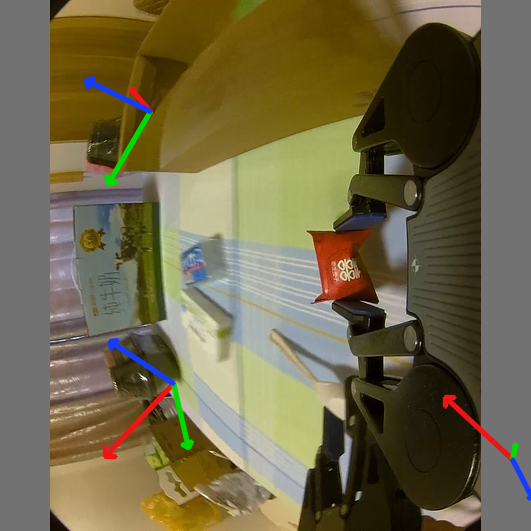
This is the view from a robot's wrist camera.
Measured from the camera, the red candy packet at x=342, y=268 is one hundred twenty-nine millimetres away.
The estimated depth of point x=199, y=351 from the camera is four hundred twenty-three millimetres.
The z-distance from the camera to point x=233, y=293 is three hundred seventeen millimetres.
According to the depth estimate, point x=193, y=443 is nine hundred forty-eight millimetres from the camera.
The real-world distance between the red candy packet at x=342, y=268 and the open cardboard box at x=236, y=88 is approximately one hundred twenty-one millimetres.
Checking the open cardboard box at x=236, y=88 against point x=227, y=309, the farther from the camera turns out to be point x=227, y=309.
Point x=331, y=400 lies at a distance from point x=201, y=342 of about two hundred forty-one millimetres.
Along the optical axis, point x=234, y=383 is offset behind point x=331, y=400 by one hundred seventy-nine millimetres.
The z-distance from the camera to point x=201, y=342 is three hundred fifty-four millimetres.
